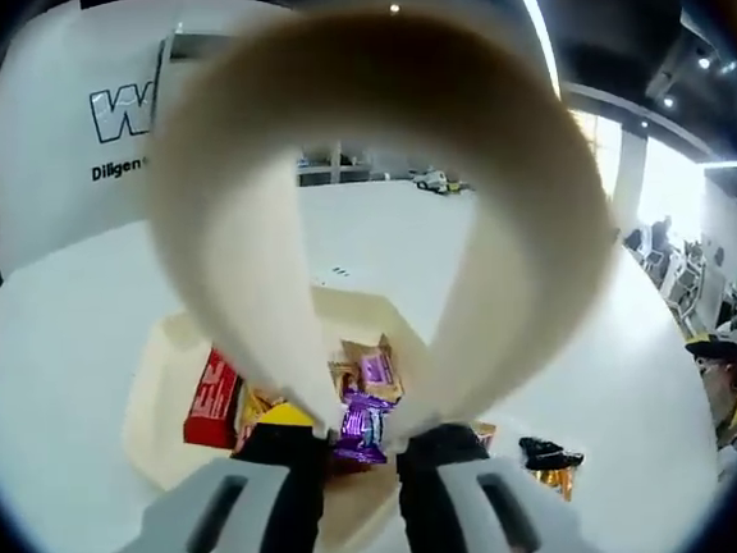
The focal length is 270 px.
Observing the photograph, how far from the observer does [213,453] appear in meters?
0.106

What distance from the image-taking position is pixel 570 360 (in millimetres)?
219

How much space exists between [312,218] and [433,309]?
1.154 feet

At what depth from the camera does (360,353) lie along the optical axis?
18.1 cm

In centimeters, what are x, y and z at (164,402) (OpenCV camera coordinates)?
(-12.5, 7.8, 11.8)

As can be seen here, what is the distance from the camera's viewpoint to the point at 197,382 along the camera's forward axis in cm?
14.6

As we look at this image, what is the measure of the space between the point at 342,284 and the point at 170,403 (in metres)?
0.227

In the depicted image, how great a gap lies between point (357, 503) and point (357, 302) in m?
0.157

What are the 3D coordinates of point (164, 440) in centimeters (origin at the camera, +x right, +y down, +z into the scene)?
(-11.3, 9.1, 9.6)

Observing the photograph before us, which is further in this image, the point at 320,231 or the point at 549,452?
the point at 320,231

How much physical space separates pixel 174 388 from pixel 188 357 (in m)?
0.032

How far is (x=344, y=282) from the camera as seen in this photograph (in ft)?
1.056

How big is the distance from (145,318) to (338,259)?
0.263 meters

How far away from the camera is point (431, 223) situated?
0.589 metres

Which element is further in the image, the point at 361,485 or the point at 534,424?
the point at 534,424

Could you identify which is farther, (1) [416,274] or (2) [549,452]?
(1) [416,274]

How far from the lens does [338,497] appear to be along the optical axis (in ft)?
0.319

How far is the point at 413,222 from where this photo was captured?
0.584 metres

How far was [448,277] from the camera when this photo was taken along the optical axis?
0.362 meters

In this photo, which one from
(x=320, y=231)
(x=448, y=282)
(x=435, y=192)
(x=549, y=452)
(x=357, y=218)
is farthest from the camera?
(x=435, y=192)

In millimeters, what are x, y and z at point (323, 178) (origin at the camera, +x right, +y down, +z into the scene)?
(-377, -821, 2144)

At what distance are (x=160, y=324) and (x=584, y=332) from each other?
1.489ft

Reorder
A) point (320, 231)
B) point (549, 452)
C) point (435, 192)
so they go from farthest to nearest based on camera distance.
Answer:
1. point (435, 192)
2. point (320, 231)
3. point (549, 452)
